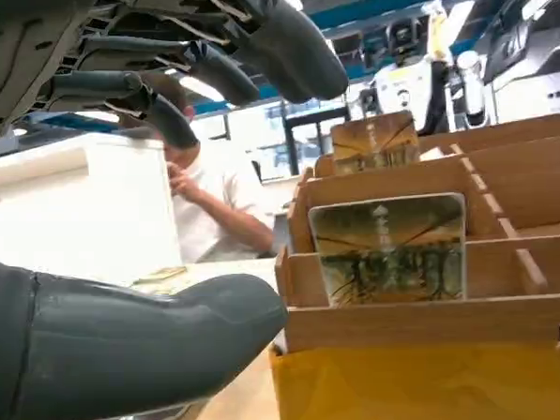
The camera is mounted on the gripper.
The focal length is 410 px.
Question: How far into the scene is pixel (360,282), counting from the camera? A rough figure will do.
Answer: 17 cm

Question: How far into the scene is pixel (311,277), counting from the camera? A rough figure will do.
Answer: 20 cm

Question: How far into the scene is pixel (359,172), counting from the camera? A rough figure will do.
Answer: 28 cm

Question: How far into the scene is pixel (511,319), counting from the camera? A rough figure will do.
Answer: 15 cm

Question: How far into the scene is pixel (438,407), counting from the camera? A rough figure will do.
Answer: 16 cm

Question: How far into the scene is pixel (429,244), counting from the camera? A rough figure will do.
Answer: 15 cm

